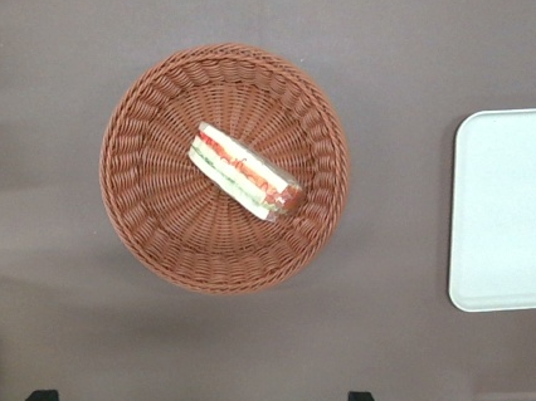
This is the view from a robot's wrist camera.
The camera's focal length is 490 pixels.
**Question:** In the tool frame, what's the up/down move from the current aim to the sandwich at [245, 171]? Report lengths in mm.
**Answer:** up 67 millimeters

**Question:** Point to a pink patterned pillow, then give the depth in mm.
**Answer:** no pink patterned pillow visible

